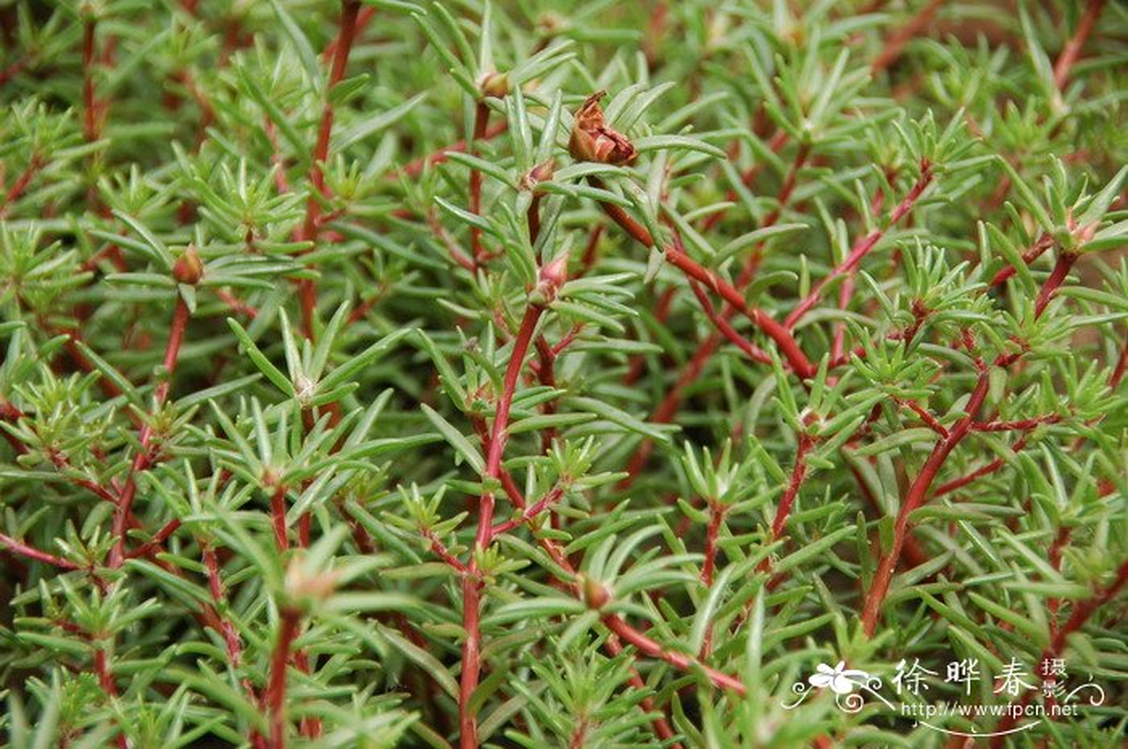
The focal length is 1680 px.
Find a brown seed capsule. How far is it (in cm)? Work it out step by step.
Pixel: (598, 136)
Opposite edges: (579, 108), (619, 163)
Size in the image = √((619 - 579)² + (163 - 108)²) = 68 px
Actual size ≈ 1.1 cm
Distance = focal length · actual size / size in the image = 1680 · 1.1 / 68 = 27.2 cm
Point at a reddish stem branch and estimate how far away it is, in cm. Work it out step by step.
Pixel: (940, 459)
Opposite edges: (862, 627), (1062, 253)
Size in the image = √((1062 - 862)² + (627 - 253)²) = 424 px
Actual size ≈ 6.9 cm
Distance = focal length · actual size / size in the image = 1680 · 6.9 / 424 = 27.3 cm
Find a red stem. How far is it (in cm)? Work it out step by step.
Pixel: (149, 434)
Opposite edges: (110, 566), (184, 302)
Size in the image = √((184 - 110)² + (566 - 302)²) = 274 px
Actual size ≈ 4.6 cm
Distance = focal length · actual size / size in the image = 1680 · 4.6 / 274 = 28.2 cm
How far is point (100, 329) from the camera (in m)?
0.324
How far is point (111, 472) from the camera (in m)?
0.278
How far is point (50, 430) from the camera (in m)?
0.273
